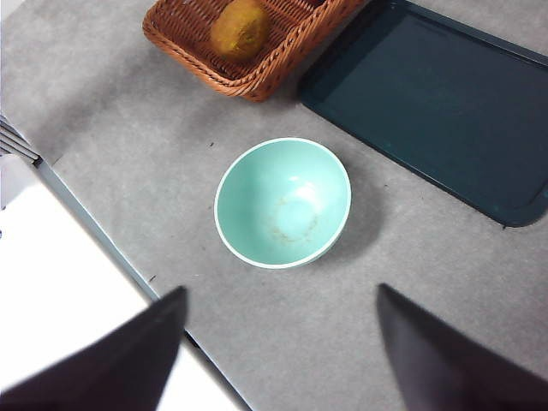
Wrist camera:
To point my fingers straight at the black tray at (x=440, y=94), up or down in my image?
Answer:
up
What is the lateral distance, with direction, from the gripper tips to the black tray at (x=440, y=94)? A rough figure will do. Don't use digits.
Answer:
right: six inches
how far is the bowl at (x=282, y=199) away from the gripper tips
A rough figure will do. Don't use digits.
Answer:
ten inches
